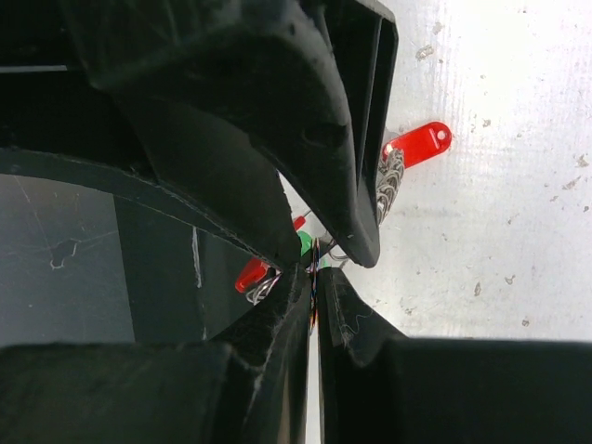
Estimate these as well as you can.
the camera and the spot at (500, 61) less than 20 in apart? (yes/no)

yes

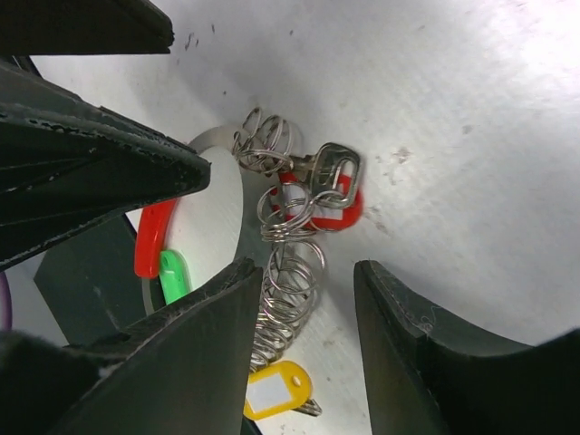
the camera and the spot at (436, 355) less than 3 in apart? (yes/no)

yes

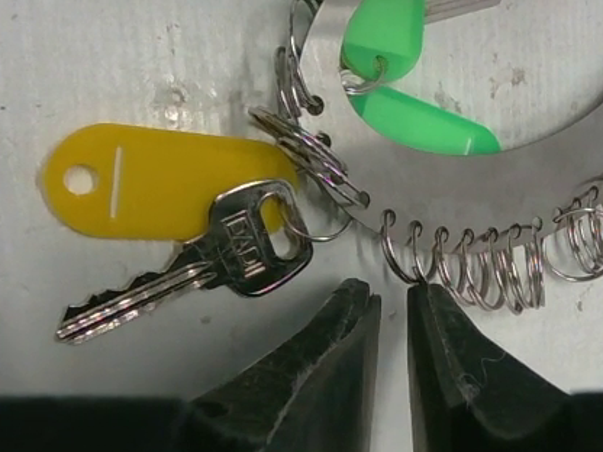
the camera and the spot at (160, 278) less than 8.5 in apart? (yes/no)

yes

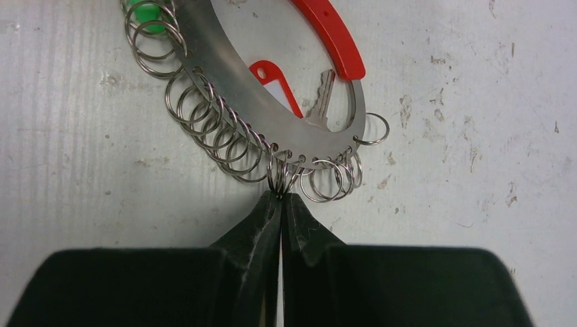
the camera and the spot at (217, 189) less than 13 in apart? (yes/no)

yes

